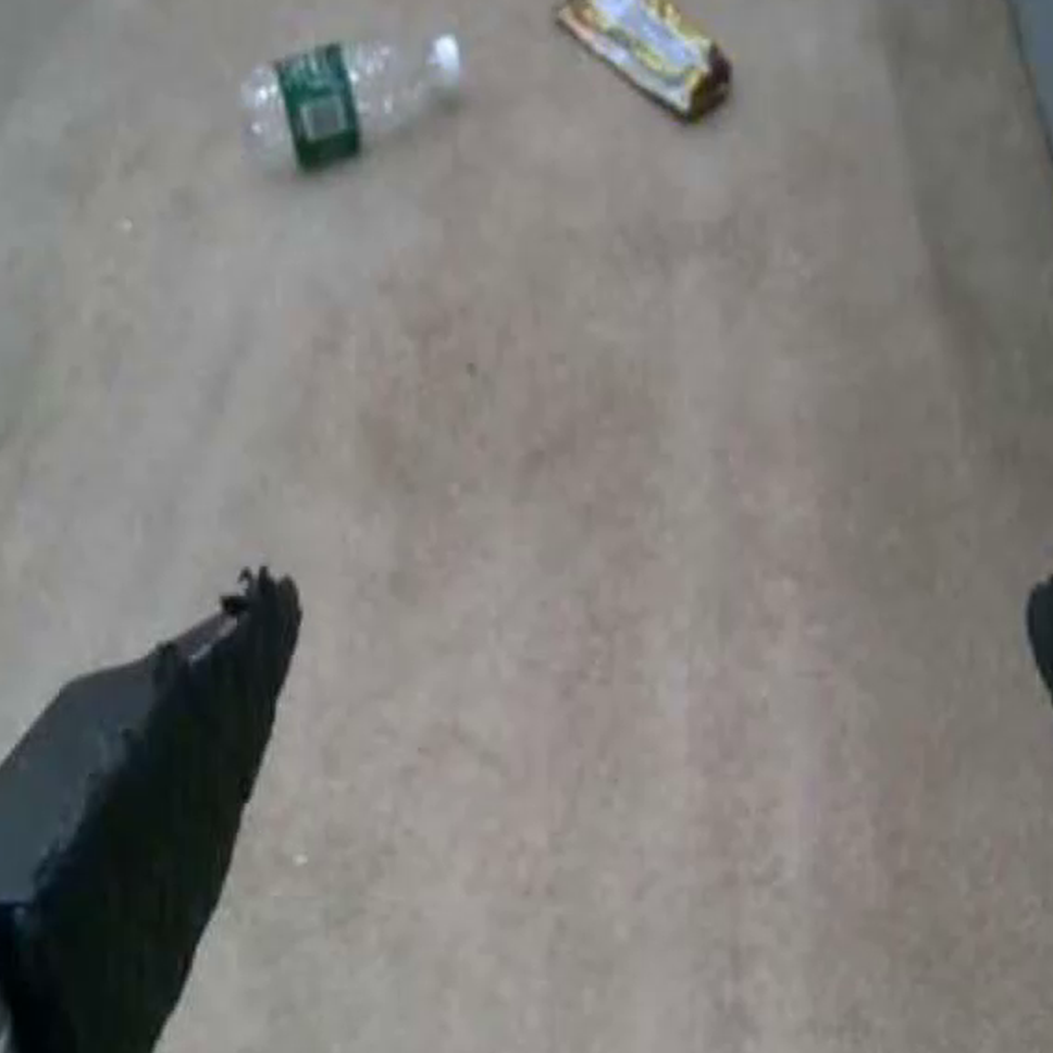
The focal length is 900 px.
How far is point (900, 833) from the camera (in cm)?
42.2
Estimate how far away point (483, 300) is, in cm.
63.2
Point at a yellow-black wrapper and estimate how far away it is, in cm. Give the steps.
Pixel: (644, 45)
Opposite edges: (622, 76), (677, 8)
Apparent size = sqrt((677 - 622)^2 + (76 - 8)^2) = 87 px
Real size: about 7.6 cm
Distance = focal length * real size / apparent size = 900 * 7.6 / 87 = 78.6 cm
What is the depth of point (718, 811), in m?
0.43
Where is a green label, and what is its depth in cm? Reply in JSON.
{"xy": [343, 95], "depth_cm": 69.5}
